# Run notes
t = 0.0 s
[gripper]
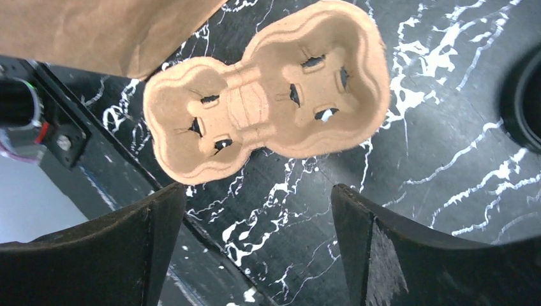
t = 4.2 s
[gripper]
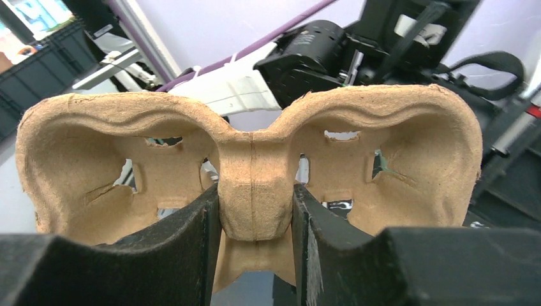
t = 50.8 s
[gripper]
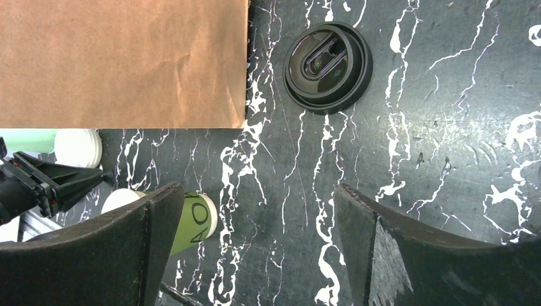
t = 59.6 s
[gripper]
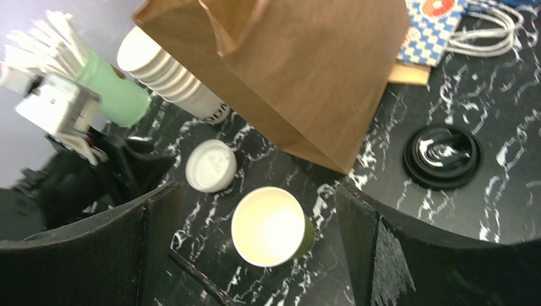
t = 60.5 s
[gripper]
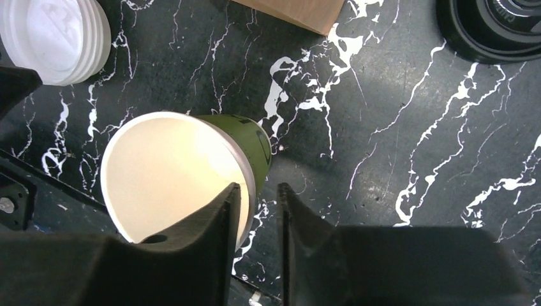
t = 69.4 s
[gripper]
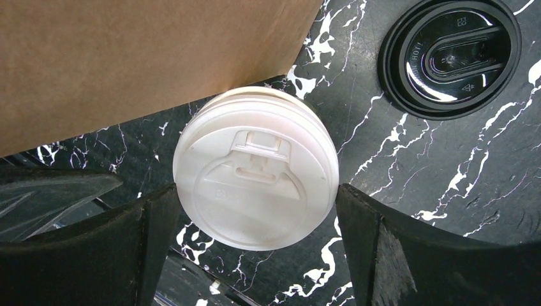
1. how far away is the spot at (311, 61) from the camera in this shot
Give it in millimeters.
237
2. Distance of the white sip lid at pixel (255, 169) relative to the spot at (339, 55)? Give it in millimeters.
150
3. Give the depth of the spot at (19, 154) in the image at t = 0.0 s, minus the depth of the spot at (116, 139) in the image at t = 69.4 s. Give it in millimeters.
101
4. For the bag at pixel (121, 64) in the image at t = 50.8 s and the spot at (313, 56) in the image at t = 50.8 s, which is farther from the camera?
spot at (313, 56) in the image at t = 50.8 s
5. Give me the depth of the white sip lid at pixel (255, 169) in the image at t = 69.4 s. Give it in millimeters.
129
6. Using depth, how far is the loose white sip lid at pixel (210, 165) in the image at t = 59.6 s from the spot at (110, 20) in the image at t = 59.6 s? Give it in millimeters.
461
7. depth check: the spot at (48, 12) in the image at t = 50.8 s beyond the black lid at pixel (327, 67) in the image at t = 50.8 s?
no
